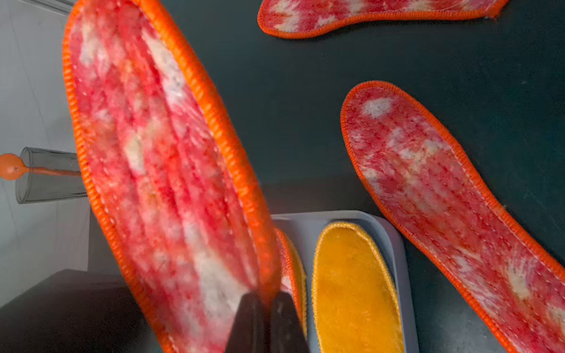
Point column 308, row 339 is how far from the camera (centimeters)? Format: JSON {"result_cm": 29.9}
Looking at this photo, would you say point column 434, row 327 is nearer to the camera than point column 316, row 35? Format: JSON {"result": true}
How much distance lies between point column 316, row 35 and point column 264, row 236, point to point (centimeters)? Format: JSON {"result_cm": 26.8}
